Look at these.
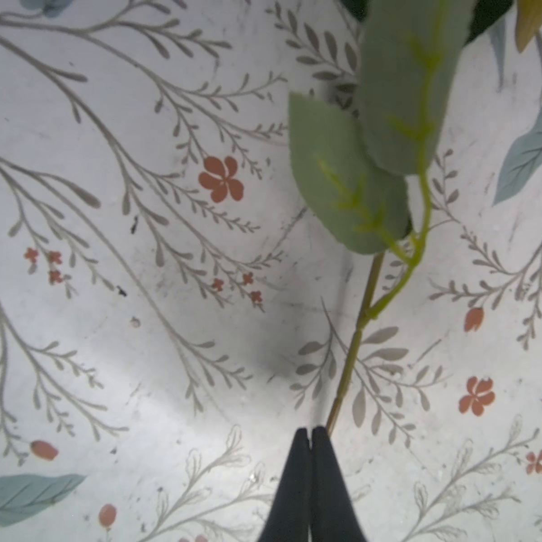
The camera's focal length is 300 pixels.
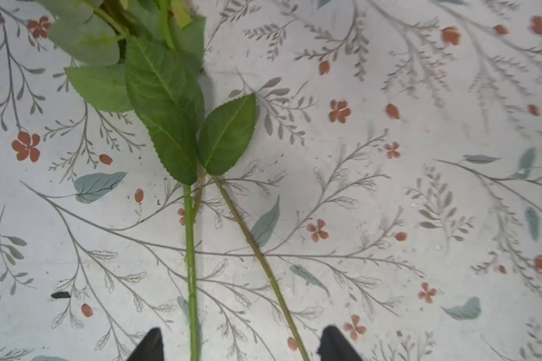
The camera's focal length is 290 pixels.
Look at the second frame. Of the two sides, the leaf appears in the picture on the left.
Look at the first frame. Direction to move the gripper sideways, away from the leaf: right.
